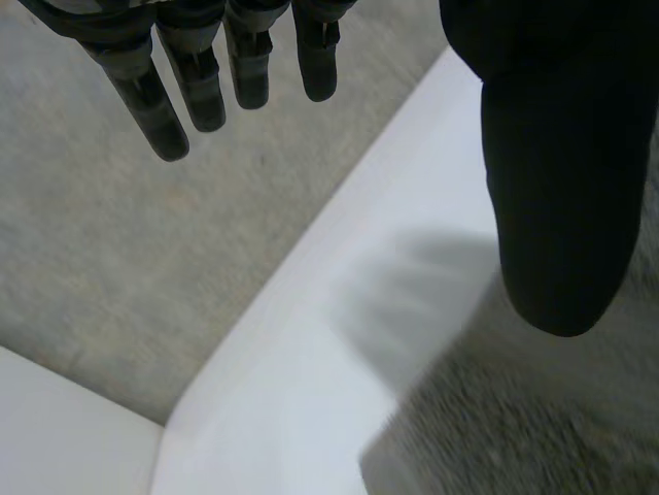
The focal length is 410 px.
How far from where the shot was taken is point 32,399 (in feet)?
1.38

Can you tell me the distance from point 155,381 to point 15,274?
207mm

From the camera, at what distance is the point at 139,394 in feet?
1.73

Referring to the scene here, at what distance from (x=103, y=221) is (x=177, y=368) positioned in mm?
210

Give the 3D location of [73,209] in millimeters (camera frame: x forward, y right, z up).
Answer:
(464, -297, 48)

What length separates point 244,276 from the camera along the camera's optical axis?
0.53 metres

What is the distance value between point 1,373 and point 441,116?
1.719 feet

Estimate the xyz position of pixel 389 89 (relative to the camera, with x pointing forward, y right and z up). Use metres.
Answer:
(0.534, 0.078, 0.214)

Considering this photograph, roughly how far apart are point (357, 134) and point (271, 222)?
0.532 feet

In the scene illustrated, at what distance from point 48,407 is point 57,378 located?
0.180ft

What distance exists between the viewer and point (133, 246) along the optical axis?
1.603ft

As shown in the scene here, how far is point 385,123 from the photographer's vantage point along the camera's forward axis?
0.54 m

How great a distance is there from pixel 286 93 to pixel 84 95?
22.6 centimetres

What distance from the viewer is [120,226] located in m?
0.48

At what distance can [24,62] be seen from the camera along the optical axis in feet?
1.39

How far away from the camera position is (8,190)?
44.3cm

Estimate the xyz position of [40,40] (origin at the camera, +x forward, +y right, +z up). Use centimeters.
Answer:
(42.4, -30.6, 22.2)

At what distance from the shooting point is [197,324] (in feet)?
1.73
